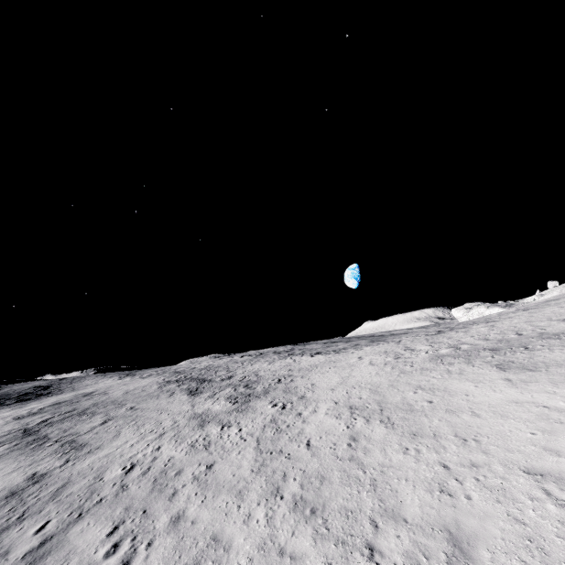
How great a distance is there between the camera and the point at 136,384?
4901cm

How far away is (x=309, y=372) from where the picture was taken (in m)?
28.4

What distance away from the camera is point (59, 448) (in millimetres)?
20372

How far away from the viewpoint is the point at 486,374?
14.7 metres

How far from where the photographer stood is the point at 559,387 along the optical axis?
37.0 feet

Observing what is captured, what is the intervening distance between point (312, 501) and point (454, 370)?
11729 mm

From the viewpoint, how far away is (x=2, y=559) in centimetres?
1004

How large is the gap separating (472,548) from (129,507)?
11.9m

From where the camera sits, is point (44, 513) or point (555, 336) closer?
point (44, 513)

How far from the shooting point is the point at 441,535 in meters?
6.86

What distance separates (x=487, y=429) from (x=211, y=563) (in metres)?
9.75

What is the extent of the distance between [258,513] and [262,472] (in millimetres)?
2374

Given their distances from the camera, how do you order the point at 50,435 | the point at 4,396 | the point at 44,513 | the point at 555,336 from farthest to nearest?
the point at 4,396 > the point at 50,435 > the point at 555,336 > the point at 44,513

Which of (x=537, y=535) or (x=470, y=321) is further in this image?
(x=470, y=321)

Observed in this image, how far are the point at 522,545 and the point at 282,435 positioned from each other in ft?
33.4

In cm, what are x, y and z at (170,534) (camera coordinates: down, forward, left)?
(828, 944, 365)

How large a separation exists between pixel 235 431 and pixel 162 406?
14023 millimetres

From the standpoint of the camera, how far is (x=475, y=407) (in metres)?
11.9

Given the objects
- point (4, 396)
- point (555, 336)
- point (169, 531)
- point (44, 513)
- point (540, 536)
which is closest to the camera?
point (540, 536)

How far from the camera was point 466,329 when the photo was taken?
91.5ft

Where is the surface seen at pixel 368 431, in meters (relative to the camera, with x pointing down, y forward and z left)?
(6.53, 12.61, -3.73)

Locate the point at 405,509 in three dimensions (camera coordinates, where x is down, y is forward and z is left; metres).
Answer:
(6.25, 7.92, -3.36)

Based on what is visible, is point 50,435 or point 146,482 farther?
point 50,435
